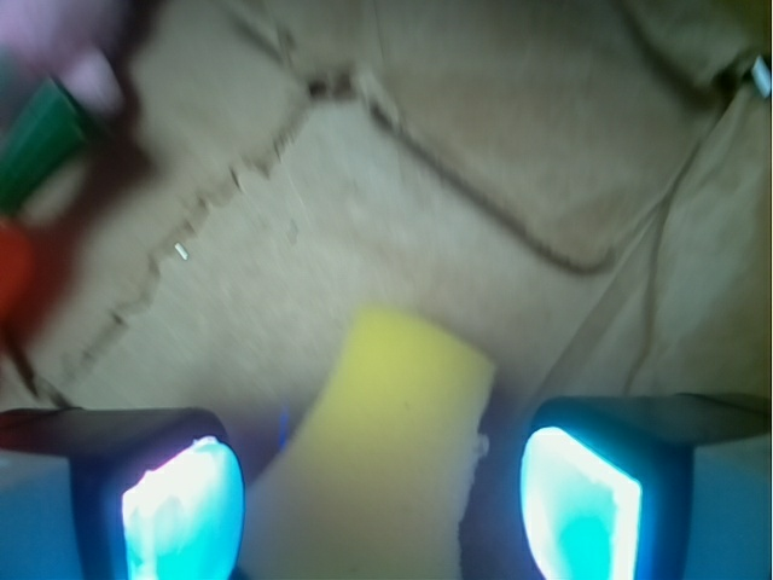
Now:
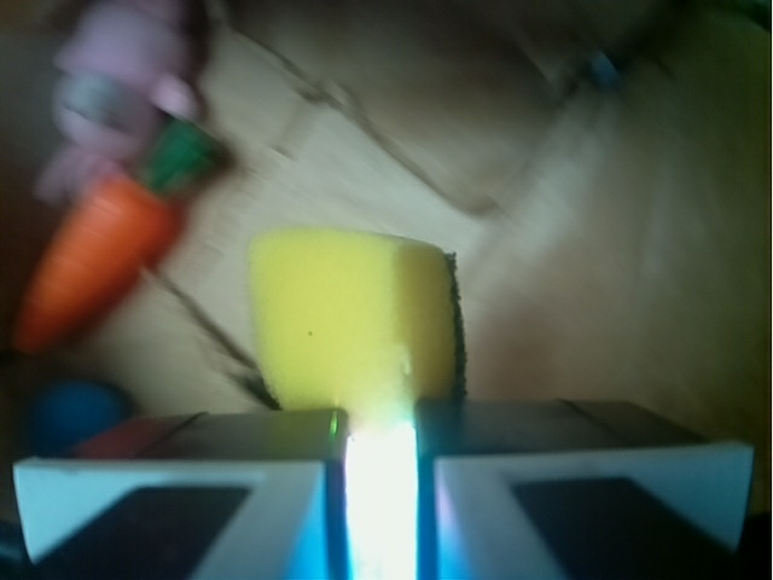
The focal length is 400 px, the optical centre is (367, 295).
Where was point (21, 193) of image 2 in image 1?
out of view
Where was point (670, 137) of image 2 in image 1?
out of view
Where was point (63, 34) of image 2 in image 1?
out of view
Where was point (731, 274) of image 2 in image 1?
out of view
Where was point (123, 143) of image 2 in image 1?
out of view
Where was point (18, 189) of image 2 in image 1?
out of view
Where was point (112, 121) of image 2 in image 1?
out of view
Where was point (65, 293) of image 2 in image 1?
out of view
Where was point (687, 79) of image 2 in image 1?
out of view
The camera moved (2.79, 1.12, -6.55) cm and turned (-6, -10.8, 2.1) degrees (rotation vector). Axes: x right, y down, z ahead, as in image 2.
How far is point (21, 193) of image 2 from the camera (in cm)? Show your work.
Same point in image 1: out of view, so can't triangulate
Estimated depth ≈ 16.8 cm
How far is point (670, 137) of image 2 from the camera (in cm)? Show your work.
Same point in image 1: out of view, so can't triangulate
Estimated depth ≈ 12.2 cm
